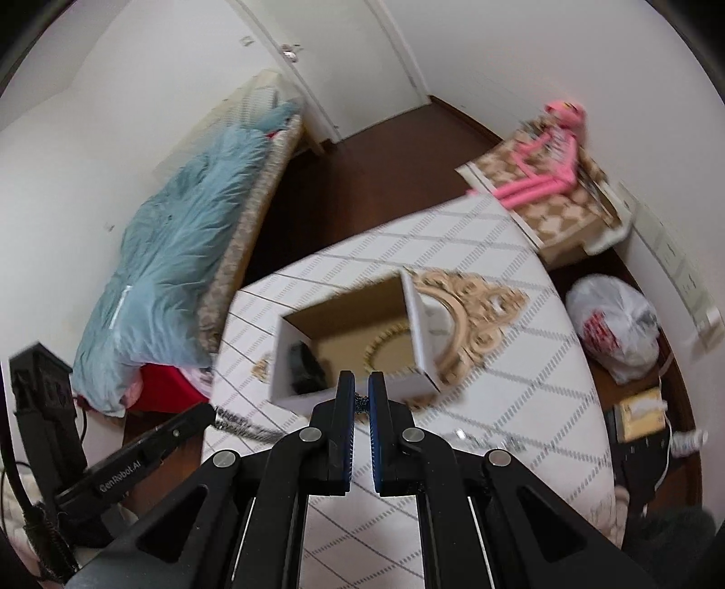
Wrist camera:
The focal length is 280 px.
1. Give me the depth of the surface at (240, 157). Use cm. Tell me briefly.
Estimated at 101.6 cm.
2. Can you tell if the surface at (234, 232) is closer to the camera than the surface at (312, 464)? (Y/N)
N
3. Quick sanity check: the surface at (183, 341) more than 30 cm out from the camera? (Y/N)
Y
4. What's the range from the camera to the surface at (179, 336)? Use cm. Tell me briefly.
Around 51.6 cm.
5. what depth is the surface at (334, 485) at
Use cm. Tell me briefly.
Roughly 6.4 cm.
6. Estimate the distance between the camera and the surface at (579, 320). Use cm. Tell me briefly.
50.7 cm.
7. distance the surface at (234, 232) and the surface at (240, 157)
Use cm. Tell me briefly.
My estimate is 47.4 cm.
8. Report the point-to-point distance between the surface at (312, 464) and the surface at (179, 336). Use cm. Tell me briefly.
58.8 cm or so.
